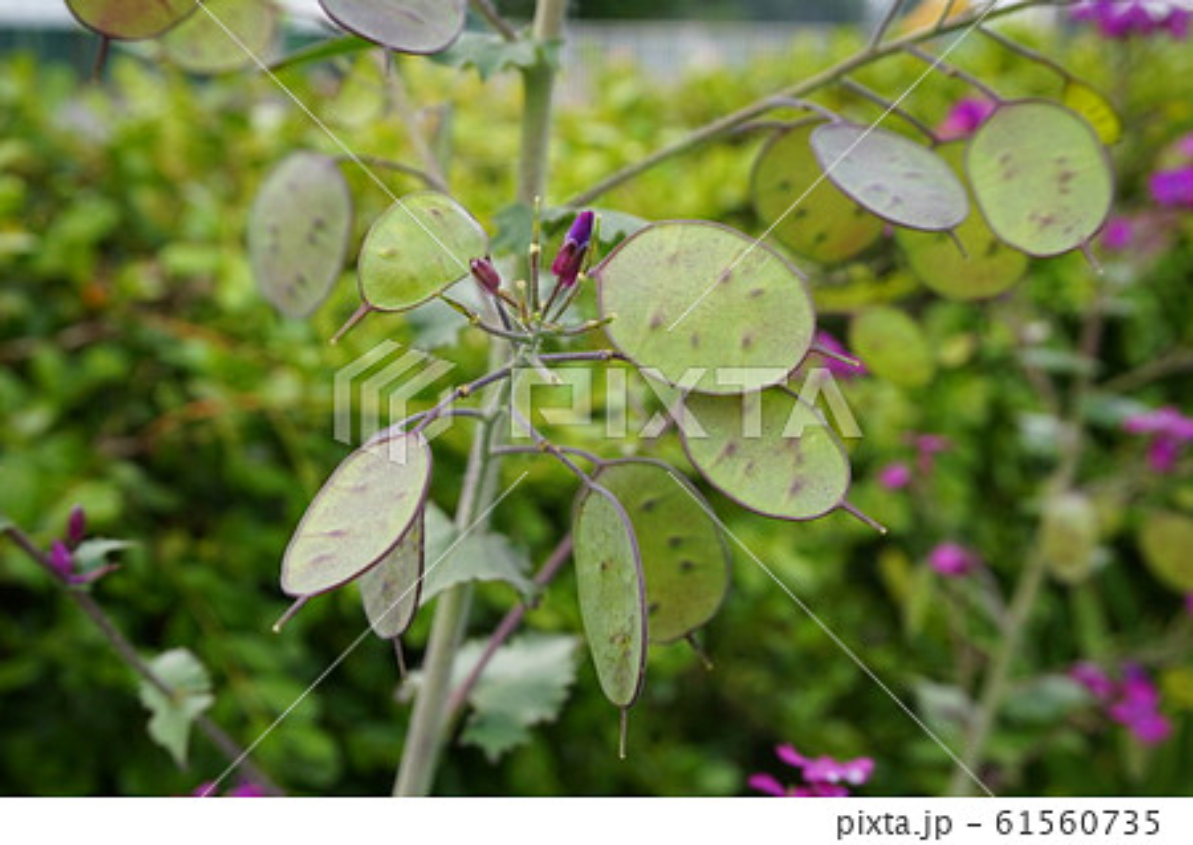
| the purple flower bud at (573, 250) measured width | 0.5 cm |
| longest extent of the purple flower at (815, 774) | 2.8 cm |
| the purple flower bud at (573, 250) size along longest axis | 1.5 cm |
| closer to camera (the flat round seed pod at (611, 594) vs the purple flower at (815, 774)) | The flat round seed pod |
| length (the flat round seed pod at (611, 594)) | 3.9 cm |
